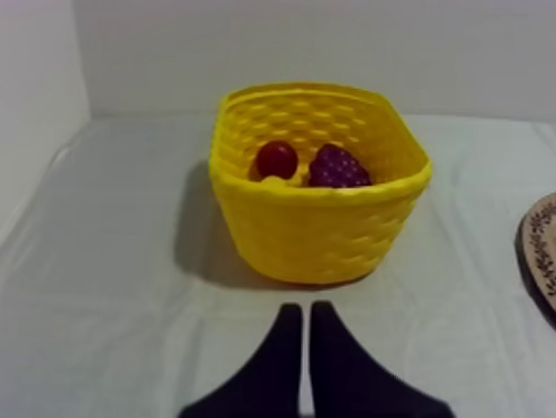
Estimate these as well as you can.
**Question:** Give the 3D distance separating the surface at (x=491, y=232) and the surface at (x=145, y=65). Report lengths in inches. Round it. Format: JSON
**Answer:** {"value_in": 22}

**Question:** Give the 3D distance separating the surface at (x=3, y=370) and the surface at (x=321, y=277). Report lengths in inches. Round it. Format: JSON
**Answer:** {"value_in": 12}

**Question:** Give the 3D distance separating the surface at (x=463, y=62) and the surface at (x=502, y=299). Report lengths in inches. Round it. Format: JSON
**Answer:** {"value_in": 17}

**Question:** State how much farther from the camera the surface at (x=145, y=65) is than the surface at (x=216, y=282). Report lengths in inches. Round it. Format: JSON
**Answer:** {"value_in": 10}

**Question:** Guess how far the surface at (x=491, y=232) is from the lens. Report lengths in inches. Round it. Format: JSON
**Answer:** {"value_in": 17}

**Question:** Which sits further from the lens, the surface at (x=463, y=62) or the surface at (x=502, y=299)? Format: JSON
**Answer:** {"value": "surface at (x=463, y=62)"}

